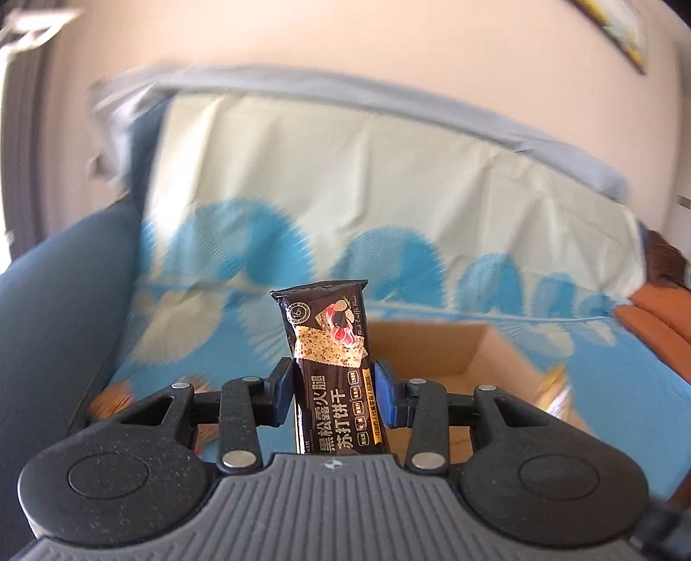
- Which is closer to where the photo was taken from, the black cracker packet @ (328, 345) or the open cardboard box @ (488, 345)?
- the black cracker packet
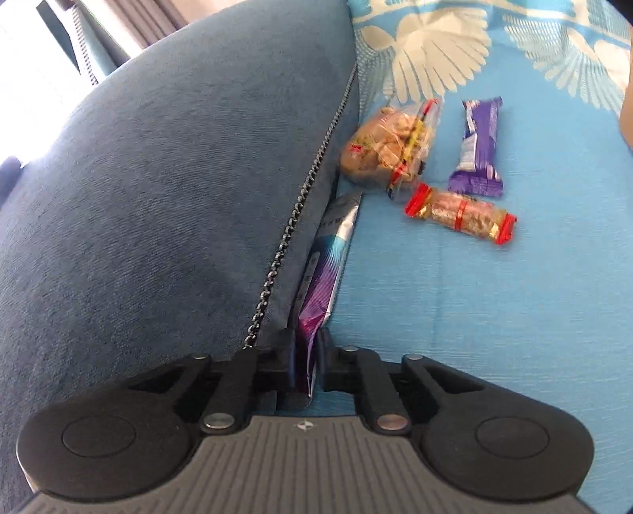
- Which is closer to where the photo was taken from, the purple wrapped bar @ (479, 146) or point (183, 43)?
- point (183, 43)
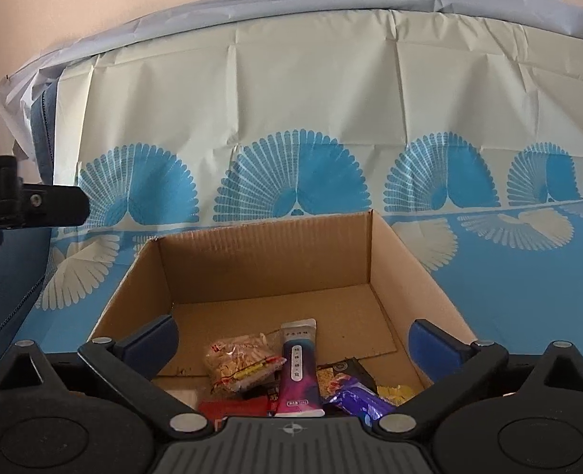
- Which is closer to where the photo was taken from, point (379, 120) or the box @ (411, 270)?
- the box @ (411, 270)
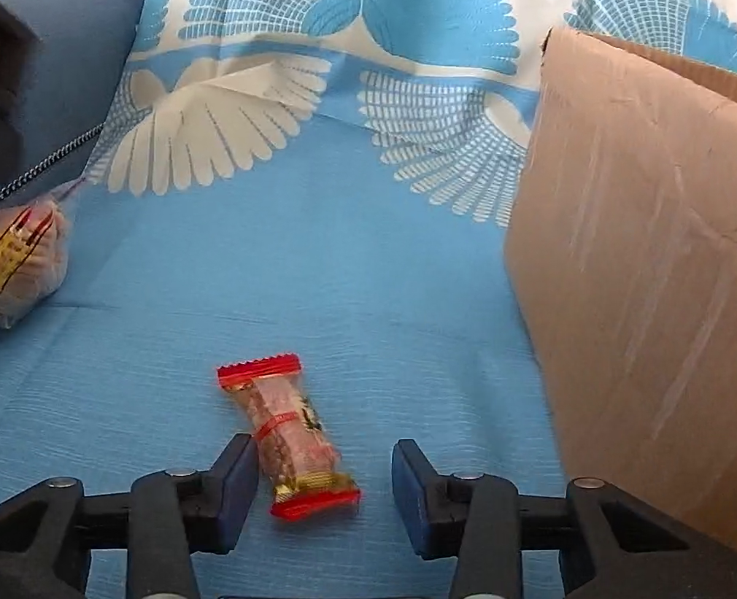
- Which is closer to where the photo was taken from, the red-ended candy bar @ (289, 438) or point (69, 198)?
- the red-ended candy bar @ (289, 438)
